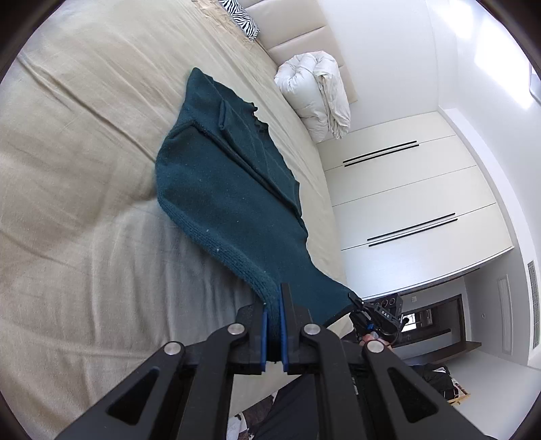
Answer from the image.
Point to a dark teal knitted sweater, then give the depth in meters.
(223, 190), 0.308 m
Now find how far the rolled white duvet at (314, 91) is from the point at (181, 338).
In the real scene, the point at (181, 338) and the rolled white duvet at (314, 91) are separated by 1.475 m, point to point.
